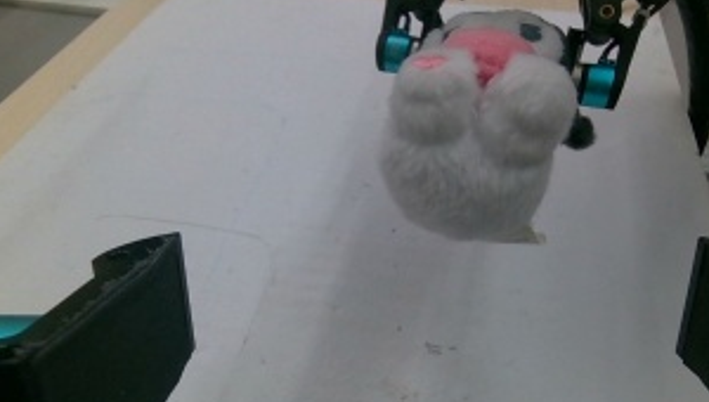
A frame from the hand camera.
### Which is further off, the spot at pixel [348, 143] or the spot at pixel [29, 114]?
spot at pixel [29, 114]

### How much is the distance from the spot at pixel [502, 164] to the spot at pixel [348, 143] in cm? A rough figure will do. Leave out the unit.
26

### distance from camera to the spot at pixel [107, 150] in cm? A rough figure will do. Leave out the unit.
40

